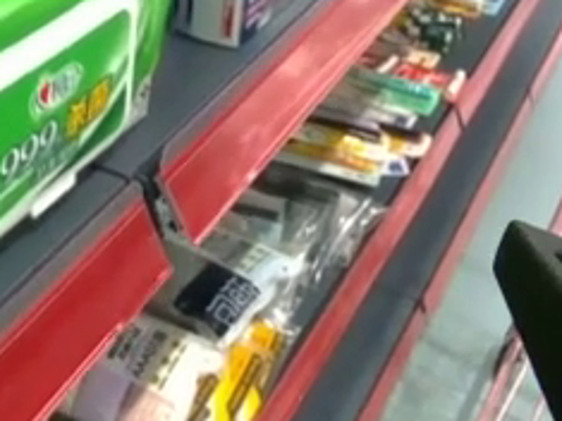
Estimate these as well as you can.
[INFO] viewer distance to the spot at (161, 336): 28.6 in
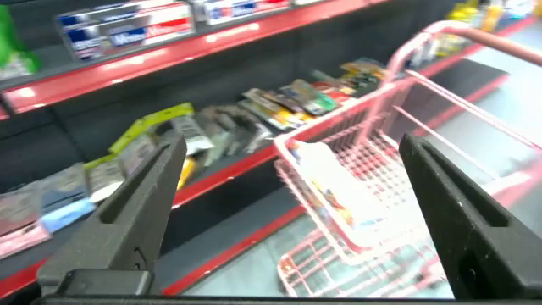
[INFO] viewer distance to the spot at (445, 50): 51.2 in
